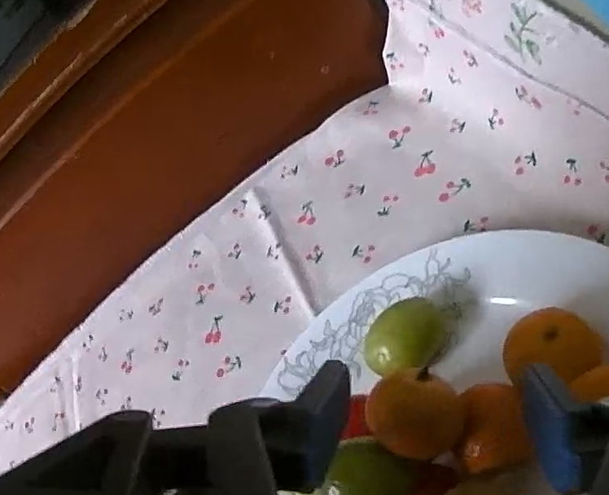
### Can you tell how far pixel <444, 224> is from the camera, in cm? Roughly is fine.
30 centimetres

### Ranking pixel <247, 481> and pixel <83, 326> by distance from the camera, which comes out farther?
pixel <83, 326>

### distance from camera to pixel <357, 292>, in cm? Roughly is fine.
29 centimetres

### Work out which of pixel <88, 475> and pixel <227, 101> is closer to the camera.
pixel <88, 475>

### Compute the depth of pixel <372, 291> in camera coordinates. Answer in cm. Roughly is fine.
28 centimetres

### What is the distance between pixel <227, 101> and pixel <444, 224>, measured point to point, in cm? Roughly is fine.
17 centimetres

